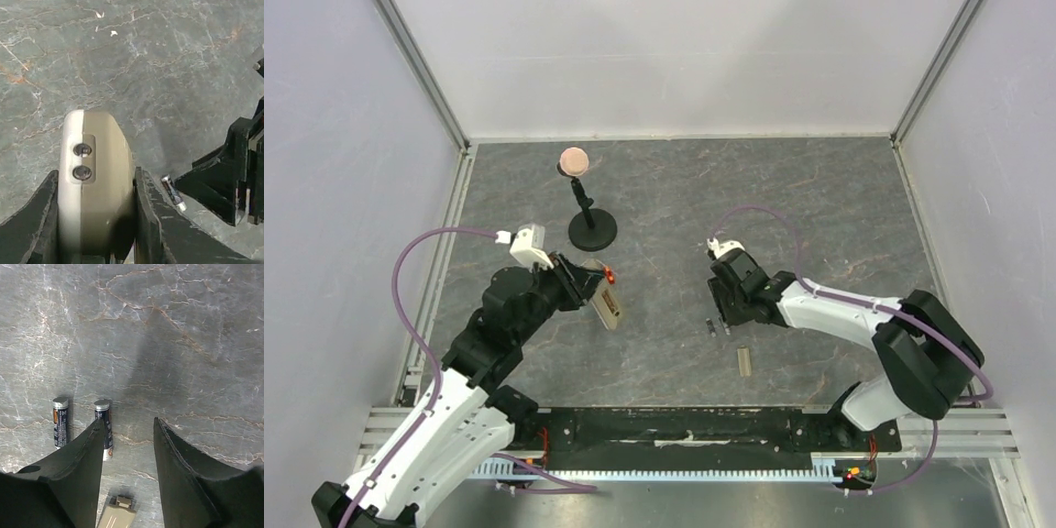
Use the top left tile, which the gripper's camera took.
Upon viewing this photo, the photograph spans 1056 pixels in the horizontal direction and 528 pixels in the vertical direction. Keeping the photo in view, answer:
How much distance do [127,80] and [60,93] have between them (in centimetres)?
8.9

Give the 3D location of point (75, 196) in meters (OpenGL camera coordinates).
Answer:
(-0.015, -0.017, -0.110)

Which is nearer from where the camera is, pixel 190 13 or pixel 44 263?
pixel 44 263

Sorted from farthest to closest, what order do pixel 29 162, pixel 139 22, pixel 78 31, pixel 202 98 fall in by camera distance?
pixel 202 98 → pixel 139 22 → pixel 78 31 → pixel 29 162

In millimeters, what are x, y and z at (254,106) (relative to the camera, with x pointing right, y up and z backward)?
(172, 36, -600)

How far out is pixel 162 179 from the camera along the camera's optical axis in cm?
44.6

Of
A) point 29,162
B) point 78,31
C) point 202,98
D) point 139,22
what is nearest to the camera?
point 29,162

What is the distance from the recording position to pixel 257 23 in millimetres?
664

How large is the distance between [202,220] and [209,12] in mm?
290

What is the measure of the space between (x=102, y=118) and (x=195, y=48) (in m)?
0.44

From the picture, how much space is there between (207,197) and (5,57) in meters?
0.23

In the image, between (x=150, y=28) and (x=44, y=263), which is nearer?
(x=44, y=263)

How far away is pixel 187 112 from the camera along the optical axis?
19.80 inches

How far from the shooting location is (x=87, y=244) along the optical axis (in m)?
0.11

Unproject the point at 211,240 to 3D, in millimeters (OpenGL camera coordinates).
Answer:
(16, -23, -89)

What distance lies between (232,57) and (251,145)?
0.28m

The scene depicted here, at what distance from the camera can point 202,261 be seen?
76mm

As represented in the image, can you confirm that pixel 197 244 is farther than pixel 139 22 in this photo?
No

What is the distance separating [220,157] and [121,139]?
10.19 inches

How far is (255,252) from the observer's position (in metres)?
0.52

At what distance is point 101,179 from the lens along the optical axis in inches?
4.46

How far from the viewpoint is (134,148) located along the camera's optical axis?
43.5cm

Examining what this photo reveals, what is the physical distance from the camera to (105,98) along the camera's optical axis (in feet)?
1.40
